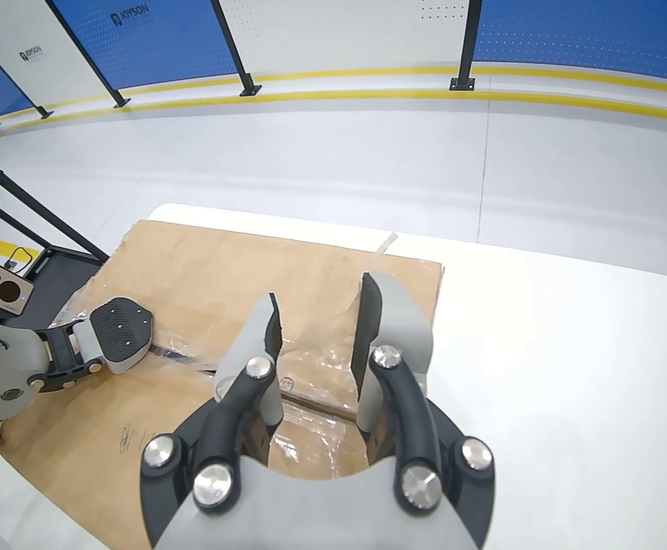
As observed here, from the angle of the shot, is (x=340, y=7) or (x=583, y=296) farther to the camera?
(x=340, y=7)

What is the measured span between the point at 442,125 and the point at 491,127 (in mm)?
251

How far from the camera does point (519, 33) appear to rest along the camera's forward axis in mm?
1404

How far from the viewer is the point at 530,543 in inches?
8.95

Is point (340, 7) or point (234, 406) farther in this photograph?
point (340, 7)

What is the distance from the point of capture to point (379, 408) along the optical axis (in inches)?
3.16

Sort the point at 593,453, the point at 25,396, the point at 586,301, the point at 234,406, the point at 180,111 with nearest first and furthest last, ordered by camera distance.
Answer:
the point at 234,406
the point at 25,396
the point at 593,453
the point at 586,301
the point at 180,111

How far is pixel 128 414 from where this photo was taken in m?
0.185

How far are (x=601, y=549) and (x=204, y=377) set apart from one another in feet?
1.216

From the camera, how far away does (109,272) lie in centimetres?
26.4

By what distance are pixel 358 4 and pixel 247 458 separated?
2.166 metres

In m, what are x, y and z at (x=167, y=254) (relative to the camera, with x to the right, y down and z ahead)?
(-0.159, -0.017, 0.264)

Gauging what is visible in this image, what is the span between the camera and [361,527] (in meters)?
0.050

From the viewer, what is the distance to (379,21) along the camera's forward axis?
158.8 centimetres

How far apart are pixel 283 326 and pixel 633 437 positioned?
357mm

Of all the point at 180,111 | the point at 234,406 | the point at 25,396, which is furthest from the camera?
the point at 180,111

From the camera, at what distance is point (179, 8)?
5.418 ft

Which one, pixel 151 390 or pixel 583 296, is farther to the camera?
pixel 583 296

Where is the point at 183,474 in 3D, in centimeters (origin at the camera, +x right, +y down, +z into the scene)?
(-3.5, 4.7, 6.3)

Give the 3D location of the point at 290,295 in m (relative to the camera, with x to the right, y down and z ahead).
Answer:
(-0.034, 0.018, 0.217)

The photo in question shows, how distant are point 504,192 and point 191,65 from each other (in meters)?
2.252

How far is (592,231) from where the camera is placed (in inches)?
41.20

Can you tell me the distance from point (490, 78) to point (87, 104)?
3177 millimetres
